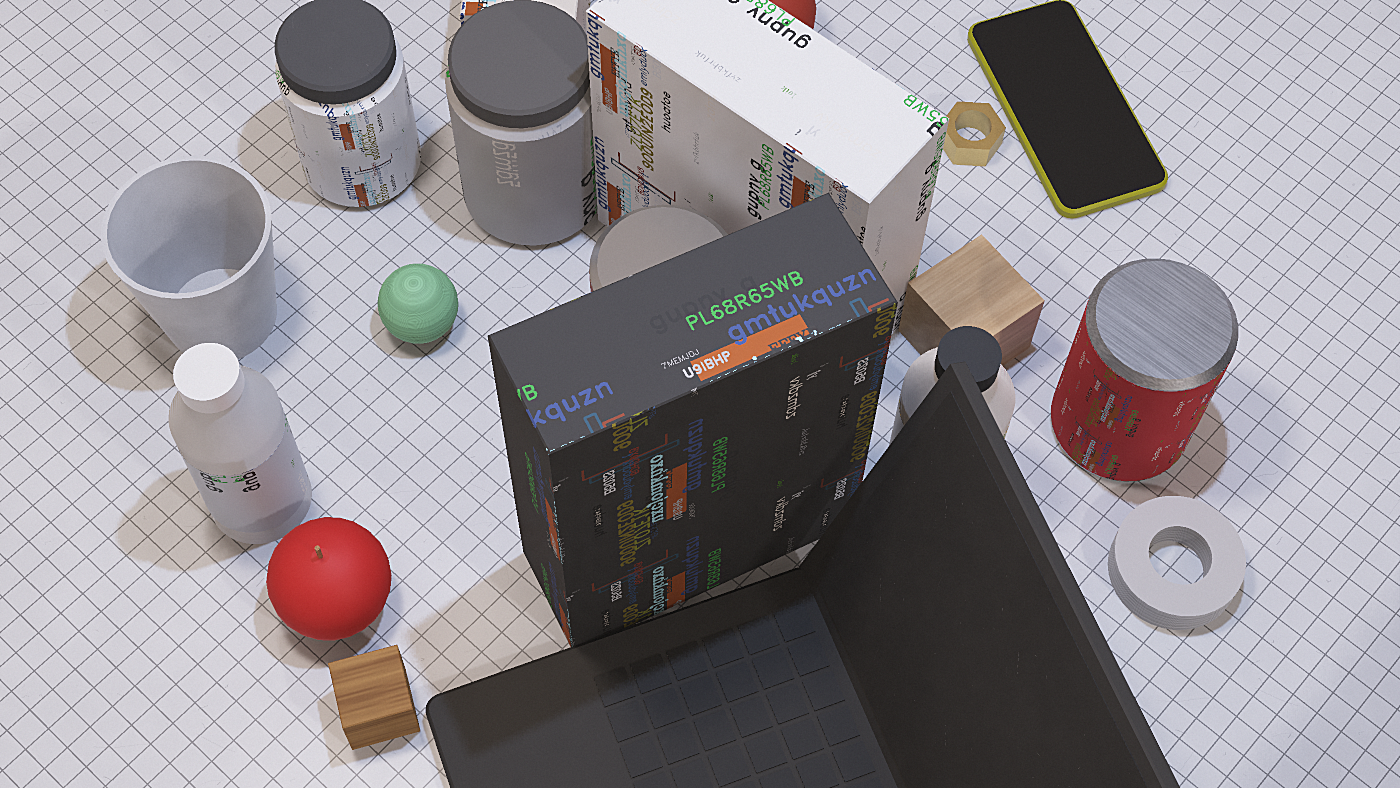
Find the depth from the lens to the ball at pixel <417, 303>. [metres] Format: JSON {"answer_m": 1.048}
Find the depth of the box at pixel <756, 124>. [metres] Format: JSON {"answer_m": 0.926}
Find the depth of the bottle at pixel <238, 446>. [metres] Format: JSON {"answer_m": 0.939}
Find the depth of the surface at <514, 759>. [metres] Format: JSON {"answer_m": 0.963}
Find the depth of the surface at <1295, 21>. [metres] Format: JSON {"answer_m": 1.192}
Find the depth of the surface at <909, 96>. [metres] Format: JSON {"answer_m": 0.935}
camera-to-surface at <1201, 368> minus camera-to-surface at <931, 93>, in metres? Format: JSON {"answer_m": -0.208}
